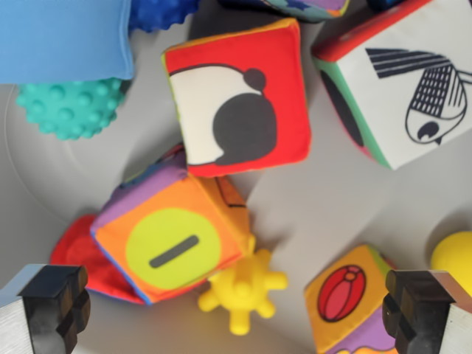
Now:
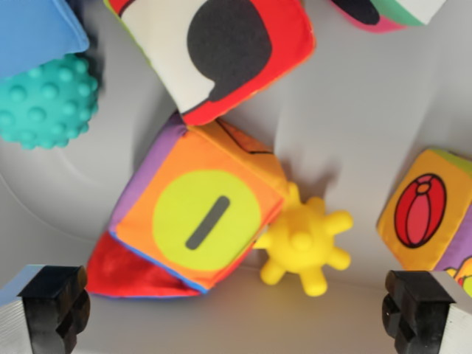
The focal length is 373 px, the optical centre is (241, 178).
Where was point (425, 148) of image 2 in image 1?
[364, 243]
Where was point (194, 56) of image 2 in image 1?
[215, 128]
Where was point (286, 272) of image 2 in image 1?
[220, 305]
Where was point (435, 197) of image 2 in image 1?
[356, 288]
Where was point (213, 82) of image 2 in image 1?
[222, 152]
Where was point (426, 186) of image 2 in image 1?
[353, 276]
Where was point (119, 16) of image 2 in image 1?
[169, 75]
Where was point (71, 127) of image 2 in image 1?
[88, 130]
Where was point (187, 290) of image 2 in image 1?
[135, 298]
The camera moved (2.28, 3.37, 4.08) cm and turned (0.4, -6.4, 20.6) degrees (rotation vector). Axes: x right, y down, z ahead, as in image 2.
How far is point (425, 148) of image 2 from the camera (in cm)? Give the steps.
Same point in image 1: (364, 243)
Lens distortion: small
With the camera's turn undone = (364, 243) rotated by (-0.4, 6.4, -20.6) degrees = (428, 191)
Shift in y = 191 - 148 = 43 px
Pixels from centre = 191 - 178 = 13 px
Depth = (focal length * move down - pixels from centre * move ahead) / shift = (373 * 3.37 - 13 * 4.08) / 43 = (1257.01 - 53.04) / 43 = 1203.97 / 43 = 28.0 cm
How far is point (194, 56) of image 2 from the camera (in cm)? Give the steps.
Same point in image 1: (215, 128)
Lens distortion: small
With the camera's turn undone = (215, 128) rotated by (-0.4, 6.4, -20.6) degrees = (240, 136)
Shift in y = 136 - 56 = 80 px
Pixels from centre = 136 - 178 = -42 px
Depth = (focal length * move down - pixels from centre * move ahead) / shift = (373 * 3.37 - (-42) * 4.08) / 80 = (1257.01 - (-171.36)) / 80 = 1428.37 / 80 = 17.9 cm
